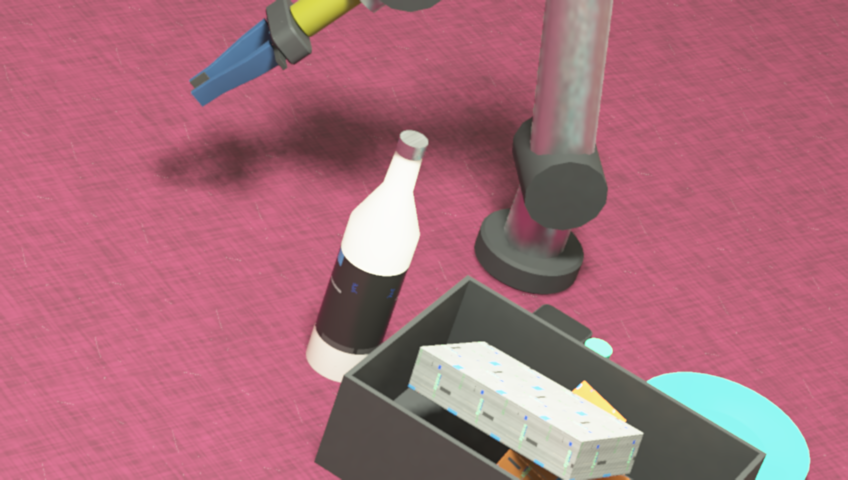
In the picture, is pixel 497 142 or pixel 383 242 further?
pixel 497 142

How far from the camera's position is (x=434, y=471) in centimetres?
305.3

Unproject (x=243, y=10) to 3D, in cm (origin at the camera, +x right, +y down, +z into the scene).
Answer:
(-22.8, -29.0, 380.6)

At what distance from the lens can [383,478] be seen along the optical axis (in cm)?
309.2

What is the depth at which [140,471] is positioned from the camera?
9.986ft

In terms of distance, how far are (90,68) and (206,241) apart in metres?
0.336

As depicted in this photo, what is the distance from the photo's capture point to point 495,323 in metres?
3.266

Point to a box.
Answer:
[525, 411]

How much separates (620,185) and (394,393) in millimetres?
607

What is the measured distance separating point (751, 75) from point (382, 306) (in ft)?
3.304

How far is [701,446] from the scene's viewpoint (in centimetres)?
319.0

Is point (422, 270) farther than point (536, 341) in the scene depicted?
Yes

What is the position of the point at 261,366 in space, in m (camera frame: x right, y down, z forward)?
(-0.175, 0.136, 3.236)

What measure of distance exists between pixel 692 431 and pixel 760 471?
0.565ft

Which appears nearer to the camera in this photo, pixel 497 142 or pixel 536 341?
pixel 536 341

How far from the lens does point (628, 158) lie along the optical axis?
377.9cm

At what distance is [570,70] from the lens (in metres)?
3.330

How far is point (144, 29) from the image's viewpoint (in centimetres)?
370.7
